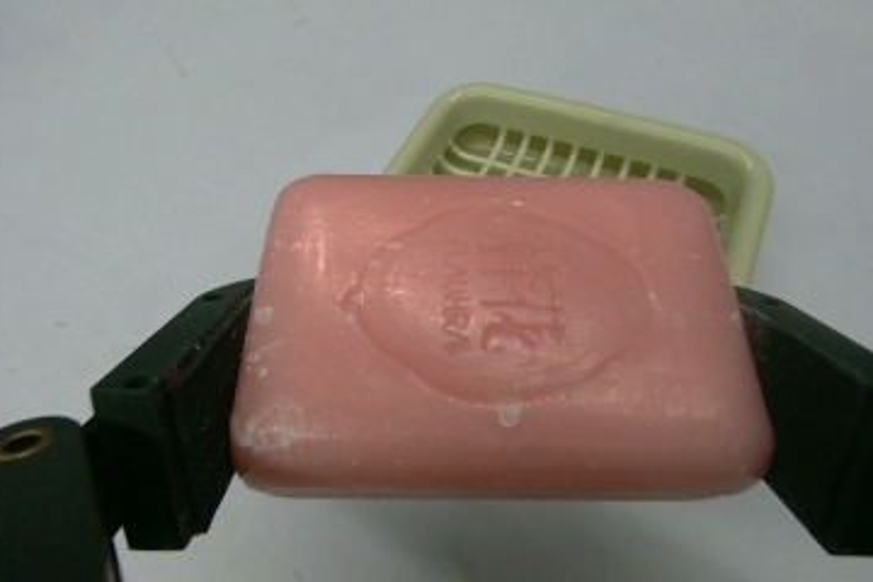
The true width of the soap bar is 4.8 cm.
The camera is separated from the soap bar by 7.1 cm.
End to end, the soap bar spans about 7.1 cm.
